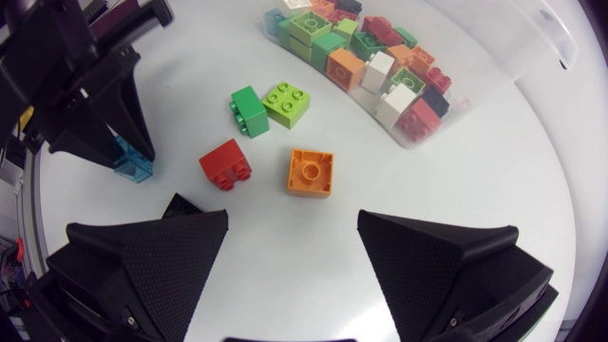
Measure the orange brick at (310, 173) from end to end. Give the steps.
Actual size ~ 3.4 cm
Edges: (308, 196), (314, 151)
Size in the image = sqrt((314 - 308)**2 + (196 - 151)**2) = 45 px
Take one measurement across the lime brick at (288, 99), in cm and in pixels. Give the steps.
Actual size ~ 3.4 cm
Edges: (273, 119), (297, 89)
Size in the image = sqrt((297 - 273)**2 + (119 - 89)**2) = 38 px
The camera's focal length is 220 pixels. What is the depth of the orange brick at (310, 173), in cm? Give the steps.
Distance from the camera = focal length * actual size / size in the image = 220 * 3.4 / 45 = 16.6 cm
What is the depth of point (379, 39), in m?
0.125
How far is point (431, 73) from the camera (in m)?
0.110
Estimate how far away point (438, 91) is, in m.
0.115
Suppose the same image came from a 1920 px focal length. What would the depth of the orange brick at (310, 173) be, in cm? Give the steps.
Distance from the camera = focal length * actual size / size in the image = 1920 * 3.4 / 45 = 145.1 cm
